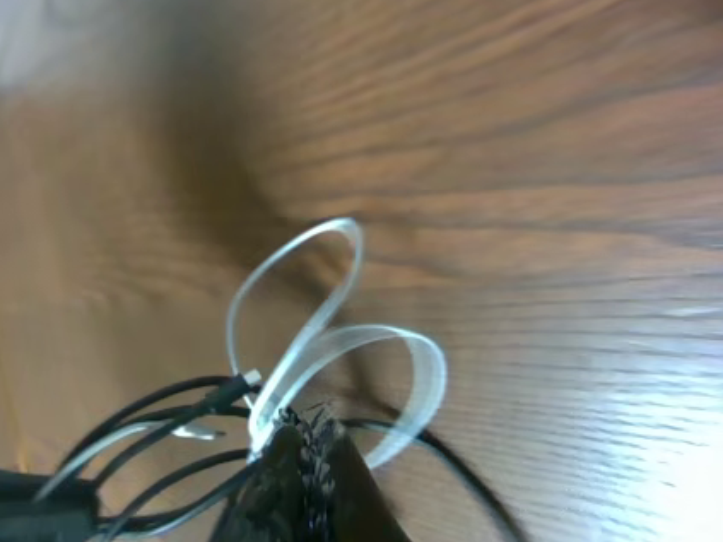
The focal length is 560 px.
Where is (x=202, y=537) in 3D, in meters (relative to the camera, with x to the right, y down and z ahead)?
(-0.129, 0.216, 0.434)

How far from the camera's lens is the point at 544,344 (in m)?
0.205

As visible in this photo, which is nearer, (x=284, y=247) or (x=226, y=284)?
(x=284, y=247)

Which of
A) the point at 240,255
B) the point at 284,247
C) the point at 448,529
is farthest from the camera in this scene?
the point at 240,255

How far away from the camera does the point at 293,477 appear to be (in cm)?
7.3

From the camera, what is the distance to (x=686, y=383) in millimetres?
177

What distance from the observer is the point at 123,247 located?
42.2 centimetres

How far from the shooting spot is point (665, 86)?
0.541ft

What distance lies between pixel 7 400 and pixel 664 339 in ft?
3.088

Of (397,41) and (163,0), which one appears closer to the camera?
(397,41)

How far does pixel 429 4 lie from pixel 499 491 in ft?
0.625

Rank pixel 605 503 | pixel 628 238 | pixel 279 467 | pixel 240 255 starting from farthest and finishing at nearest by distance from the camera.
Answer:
pixel 240 255 > pixel 605 503 > pixel 628 238 > pixel 279 467

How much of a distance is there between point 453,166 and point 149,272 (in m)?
0.271

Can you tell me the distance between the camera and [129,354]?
1.498ft

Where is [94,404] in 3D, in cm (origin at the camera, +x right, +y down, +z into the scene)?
(-27.7, 13.9, 54.6)

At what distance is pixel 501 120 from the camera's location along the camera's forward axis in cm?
19.8

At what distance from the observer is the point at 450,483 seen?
24.7cm

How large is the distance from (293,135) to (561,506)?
195mm

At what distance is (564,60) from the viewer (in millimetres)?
181

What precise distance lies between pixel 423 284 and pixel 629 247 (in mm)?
80

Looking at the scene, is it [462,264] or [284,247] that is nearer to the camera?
[462,264]

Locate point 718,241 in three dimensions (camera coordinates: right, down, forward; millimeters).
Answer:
(98, -8, 164)

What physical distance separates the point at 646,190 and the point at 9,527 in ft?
0.823
